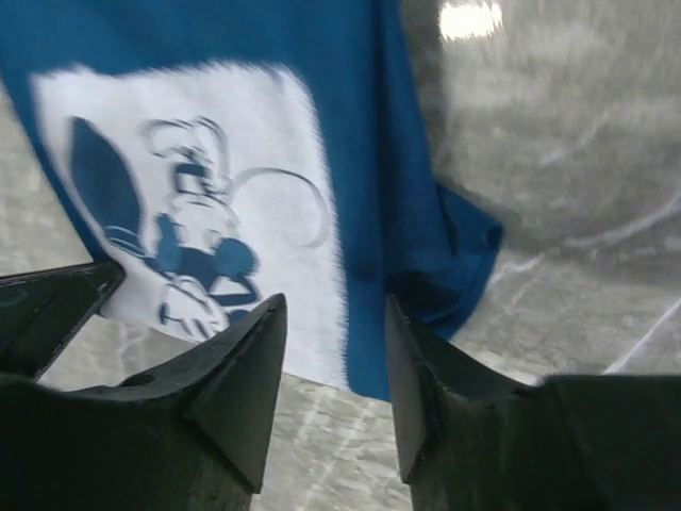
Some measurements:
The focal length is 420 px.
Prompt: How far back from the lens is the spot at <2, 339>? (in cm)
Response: Approx. 22.6 cm.

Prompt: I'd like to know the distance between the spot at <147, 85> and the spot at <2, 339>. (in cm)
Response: Approx. 16.5 cm.

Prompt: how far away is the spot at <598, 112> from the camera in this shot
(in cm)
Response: Approx. 13.2 cm.

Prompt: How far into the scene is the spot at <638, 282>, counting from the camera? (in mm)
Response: Approx. 148 mm.

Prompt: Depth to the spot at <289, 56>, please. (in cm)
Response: Approx. 13.8 cm.

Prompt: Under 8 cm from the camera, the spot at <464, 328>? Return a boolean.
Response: False

